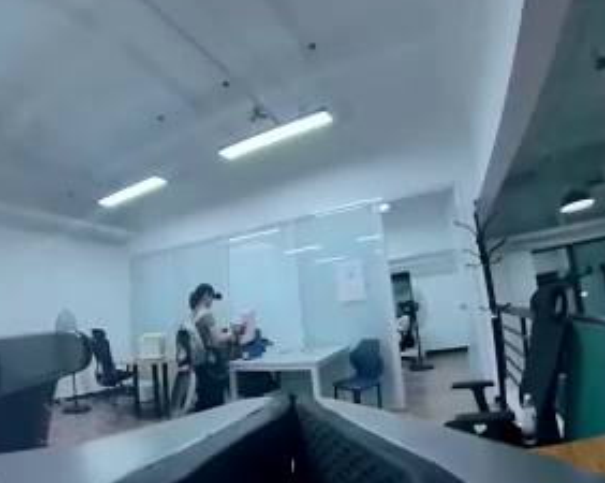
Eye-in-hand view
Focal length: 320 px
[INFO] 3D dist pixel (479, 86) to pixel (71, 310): 6.00 meters.
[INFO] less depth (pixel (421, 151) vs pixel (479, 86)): Pixel (479, 86).
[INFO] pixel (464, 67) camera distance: 2.41 meters.
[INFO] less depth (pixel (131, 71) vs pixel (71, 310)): Pixel (131, 71).
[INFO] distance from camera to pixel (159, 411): 3.80 meters.
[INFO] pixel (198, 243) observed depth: 4.89 meters.
